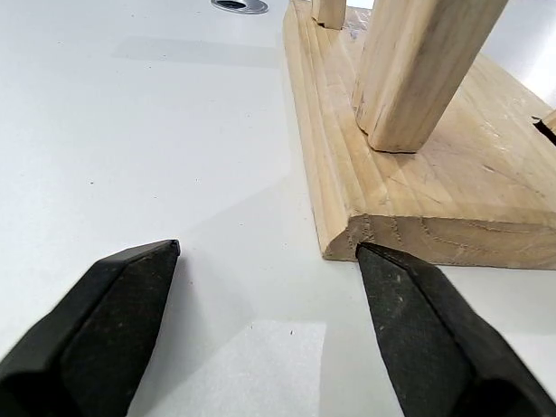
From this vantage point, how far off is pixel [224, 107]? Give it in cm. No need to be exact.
About 16cm
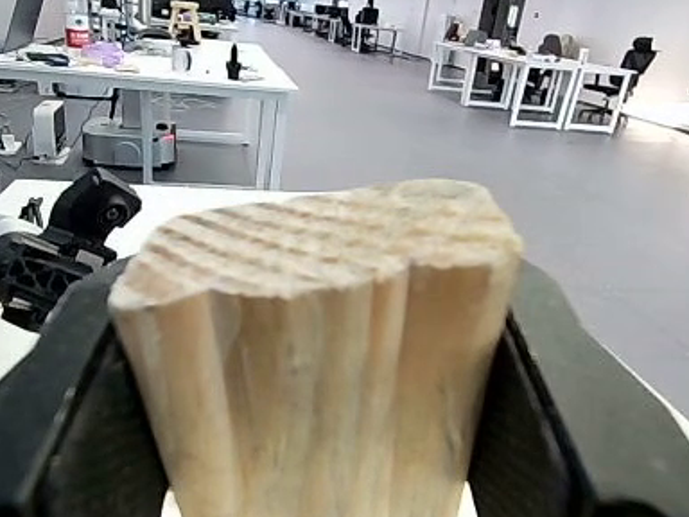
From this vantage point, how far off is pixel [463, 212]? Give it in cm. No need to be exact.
About 7cm
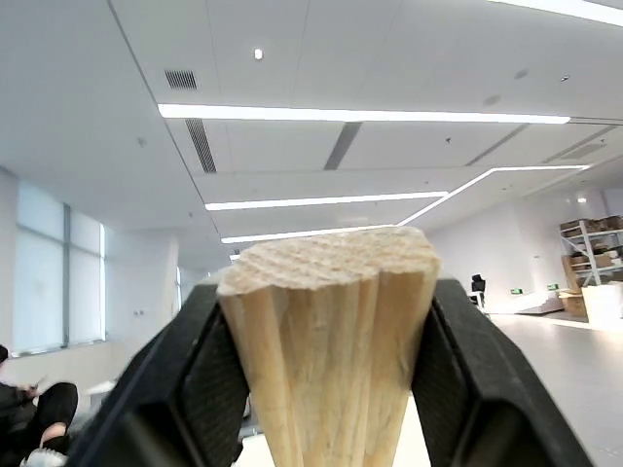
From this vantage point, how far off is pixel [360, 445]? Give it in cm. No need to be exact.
About 9cm
